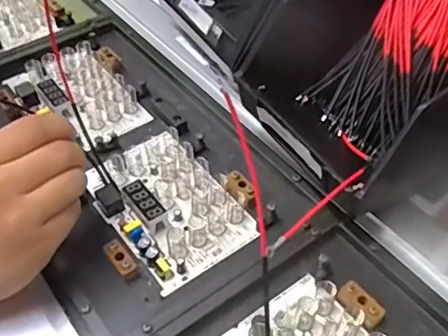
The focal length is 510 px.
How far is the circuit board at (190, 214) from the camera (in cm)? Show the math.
Endpoints: (126, 149), (213, 265)
Real span ≈ 11.4 cm
Span in the image = √((213 − 126)² + (265 − 149)²) = 145 px
Depth = focal length × real span / span in the image = 510 × 11.4 / 145 = 40.1 cm
